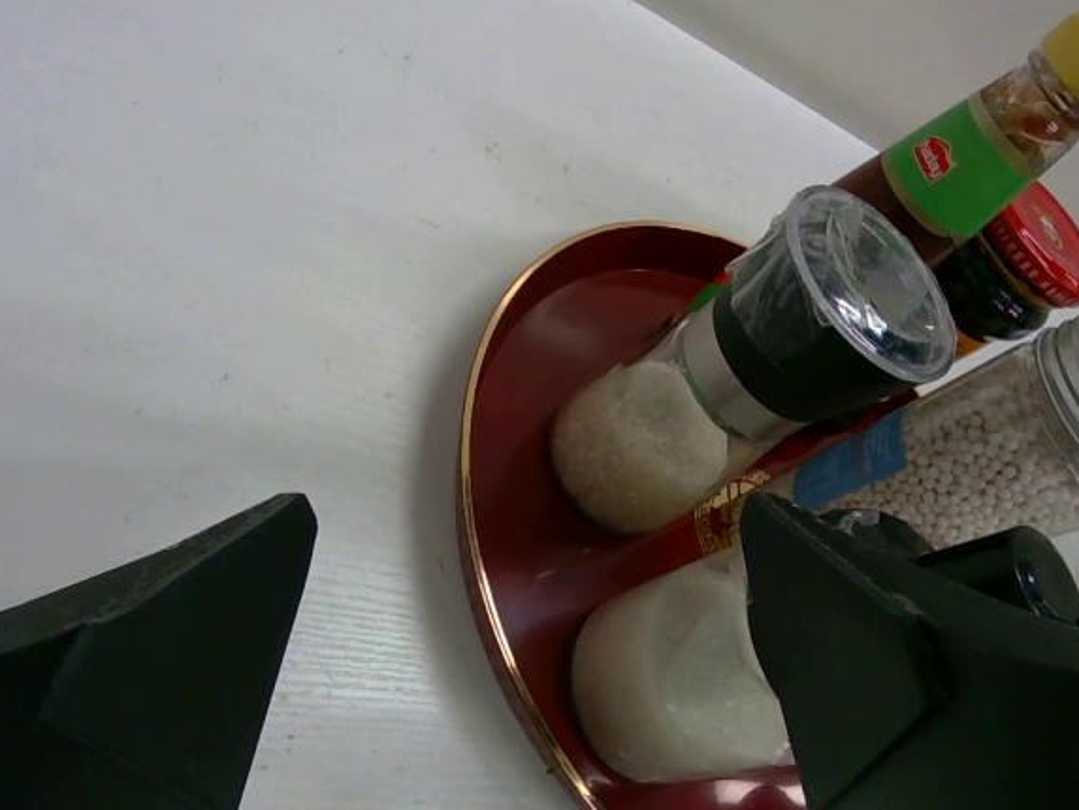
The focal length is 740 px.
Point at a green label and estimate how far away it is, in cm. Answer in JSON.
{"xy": [957, 172], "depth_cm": 22.9}
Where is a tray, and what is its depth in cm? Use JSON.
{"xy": [588, 306], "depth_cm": 33.4}
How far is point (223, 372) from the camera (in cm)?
23.7
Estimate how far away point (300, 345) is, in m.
0.255
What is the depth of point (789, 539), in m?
0.120
